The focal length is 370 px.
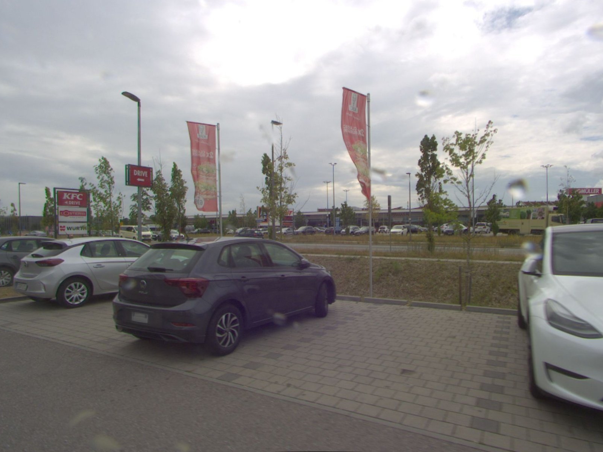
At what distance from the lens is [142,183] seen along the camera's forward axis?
12.7 meters

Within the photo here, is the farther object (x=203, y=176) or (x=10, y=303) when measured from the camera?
(x=203, y=176)

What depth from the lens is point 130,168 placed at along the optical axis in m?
12.4

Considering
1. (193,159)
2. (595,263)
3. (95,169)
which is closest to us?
(595,263)

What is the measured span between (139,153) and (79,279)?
5880mm

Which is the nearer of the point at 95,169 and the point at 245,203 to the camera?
the point at 95,169

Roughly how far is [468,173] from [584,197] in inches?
1440

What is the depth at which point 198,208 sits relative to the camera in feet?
55.9

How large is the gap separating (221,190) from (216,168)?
973 millimetres

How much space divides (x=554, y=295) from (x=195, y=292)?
371cm

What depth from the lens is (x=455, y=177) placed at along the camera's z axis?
11327 millimetres

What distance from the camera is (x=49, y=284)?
25.0 ft

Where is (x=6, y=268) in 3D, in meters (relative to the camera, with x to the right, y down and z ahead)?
(-8.26, 1.16, 10.72)

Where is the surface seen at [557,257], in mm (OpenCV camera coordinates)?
(2752, 321, 3855)

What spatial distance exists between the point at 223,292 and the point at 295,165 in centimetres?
1126

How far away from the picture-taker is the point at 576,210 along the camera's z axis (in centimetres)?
3785

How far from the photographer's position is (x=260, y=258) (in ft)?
18.4

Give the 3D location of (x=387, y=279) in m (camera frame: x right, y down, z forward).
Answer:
(3.55, 2.13, 15.07)

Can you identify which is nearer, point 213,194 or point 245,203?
point 213,194

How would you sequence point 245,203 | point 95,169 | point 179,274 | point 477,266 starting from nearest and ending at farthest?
point 179,274, point 477,266, point 95,169, point 245,203

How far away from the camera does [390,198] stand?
70.1 feet

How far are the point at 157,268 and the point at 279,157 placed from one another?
11.2 m

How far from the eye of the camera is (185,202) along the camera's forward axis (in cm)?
3309
